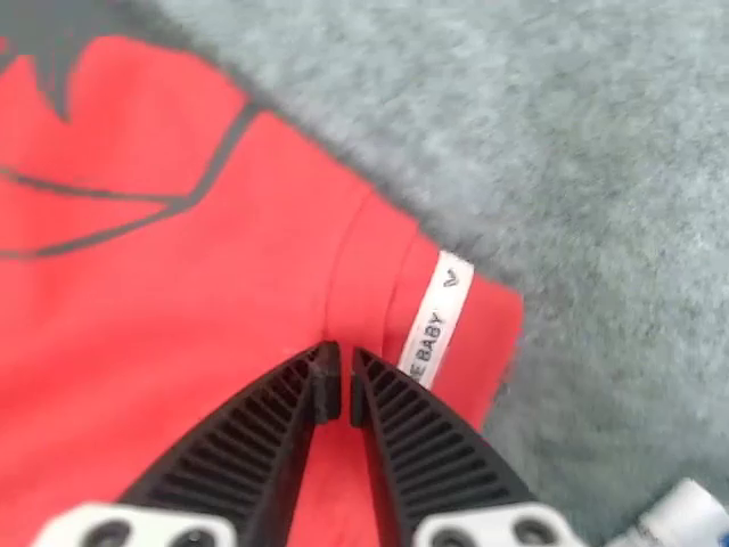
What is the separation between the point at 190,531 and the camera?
7.0 cm

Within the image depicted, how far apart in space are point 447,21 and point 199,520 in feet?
0.481

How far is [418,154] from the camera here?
0.156 meters

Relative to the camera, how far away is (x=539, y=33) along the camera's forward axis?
16.2 centimetres

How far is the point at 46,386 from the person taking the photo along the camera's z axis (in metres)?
0.131

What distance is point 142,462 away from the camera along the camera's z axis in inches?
5.36

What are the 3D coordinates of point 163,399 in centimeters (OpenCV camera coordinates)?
(-5.6, 3.3, 13.6)

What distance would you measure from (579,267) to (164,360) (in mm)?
129

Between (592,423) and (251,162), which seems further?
(592,423)

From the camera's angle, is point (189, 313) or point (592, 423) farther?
point (592, 423)

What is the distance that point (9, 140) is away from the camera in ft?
0.420

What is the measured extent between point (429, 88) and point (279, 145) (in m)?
0.050

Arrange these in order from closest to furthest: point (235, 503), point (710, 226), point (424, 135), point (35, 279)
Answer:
point (235, 503) → point (35, 279) → point (424, 135) → point (710, 226)

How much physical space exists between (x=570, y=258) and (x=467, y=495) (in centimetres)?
10.6

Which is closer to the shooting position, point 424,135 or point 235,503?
point 235,503

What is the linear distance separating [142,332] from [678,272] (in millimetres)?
170

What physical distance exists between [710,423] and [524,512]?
0.144m

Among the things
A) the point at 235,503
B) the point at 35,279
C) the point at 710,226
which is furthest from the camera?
the point at 710,226

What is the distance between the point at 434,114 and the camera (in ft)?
0.514

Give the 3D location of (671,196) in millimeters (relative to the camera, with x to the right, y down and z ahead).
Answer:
(100, -26, 174)

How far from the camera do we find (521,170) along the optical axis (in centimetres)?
16.3

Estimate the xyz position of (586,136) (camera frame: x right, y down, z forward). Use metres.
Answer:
(0.068, -0.045, 0.167)

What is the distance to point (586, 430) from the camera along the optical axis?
172mm
